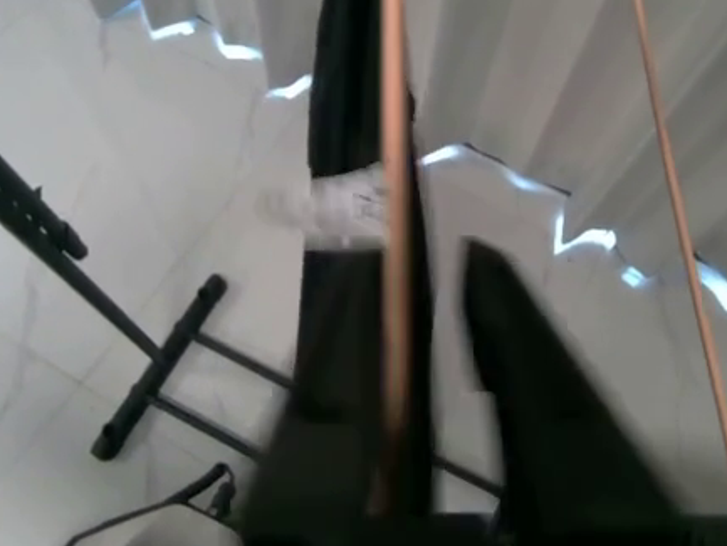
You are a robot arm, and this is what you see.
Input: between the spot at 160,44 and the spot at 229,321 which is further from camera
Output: The spot at 160,44.
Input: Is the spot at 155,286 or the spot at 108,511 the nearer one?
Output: The spot at 108,511.
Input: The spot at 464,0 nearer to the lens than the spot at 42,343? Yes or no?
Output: Yes.
